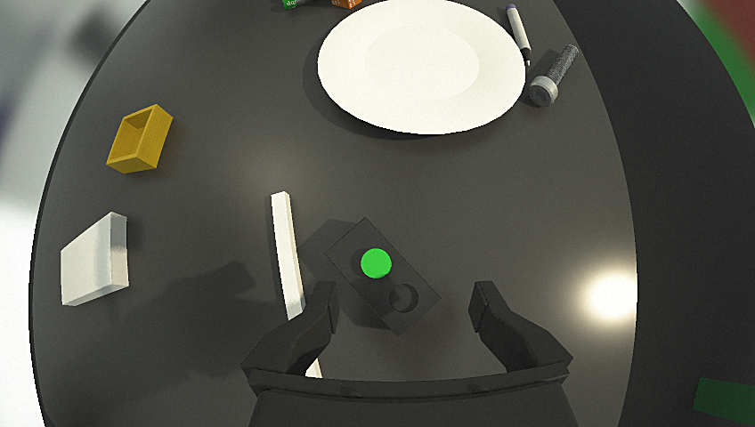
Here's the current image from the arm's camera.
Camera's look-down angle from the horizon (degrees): 73
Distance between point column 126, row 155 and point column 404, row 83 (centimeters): 34
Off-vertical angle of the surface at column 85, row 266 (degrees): 90
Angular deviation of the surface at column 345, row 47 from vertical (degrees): 75
